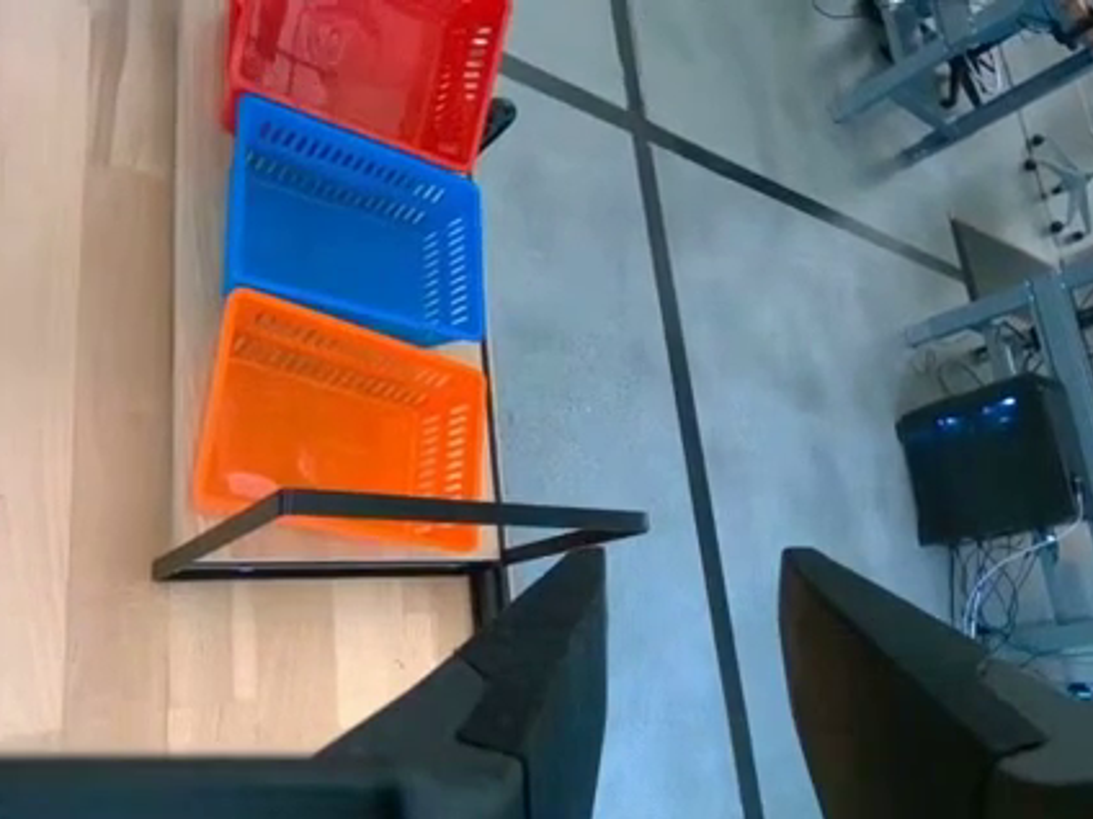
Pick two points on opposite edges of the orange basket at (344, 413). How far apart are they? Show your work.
Actual size ≈ 15.1 cm
Edge pixels: (210, 397), (484, 447)
Size in pixels = √((484 − 210)² + (447 − 397)²) = 279 px
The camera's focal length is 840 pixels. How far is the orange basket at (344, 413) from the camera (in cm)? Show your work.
Distance from the camera = focal length × actual size ÷ size in pixels = 840 × 15.1 ÷ 279 = 45.5 cm
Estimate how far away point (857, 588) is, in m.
0.091
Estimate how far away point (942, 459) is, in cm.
275.8
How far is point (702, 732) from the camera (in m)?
1.906
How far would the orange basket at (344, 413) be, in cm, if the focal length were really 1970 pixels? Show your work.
Distance from the camera = focal length × actual size ÷ size in pixels = 1970 × 15.1 ÷ 279 = 106.6 cm
